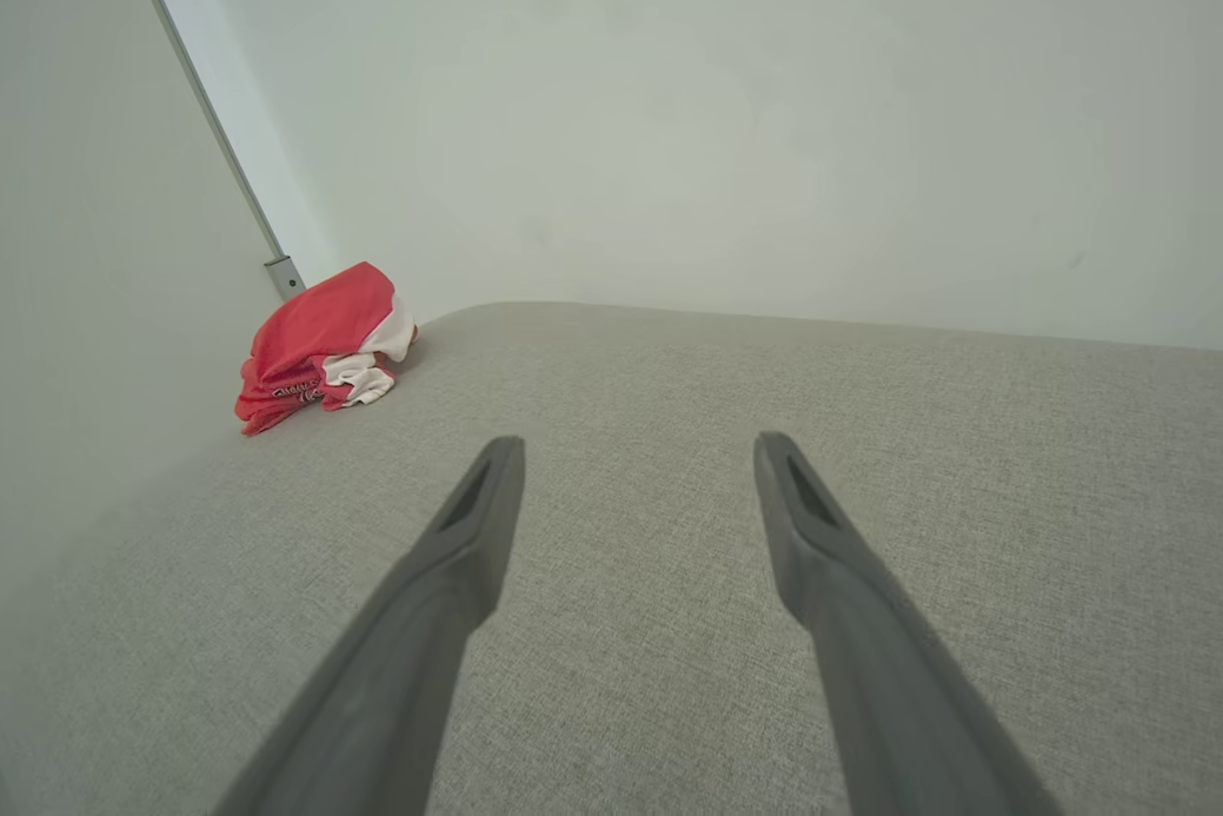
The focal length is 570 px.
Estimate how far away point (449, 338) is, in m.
0.532
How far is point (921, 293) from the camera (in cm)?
52.9
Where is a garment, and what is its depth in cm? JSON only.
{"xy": [319, 344], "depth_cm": 43.3}
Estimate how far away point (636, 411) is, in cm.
33.6
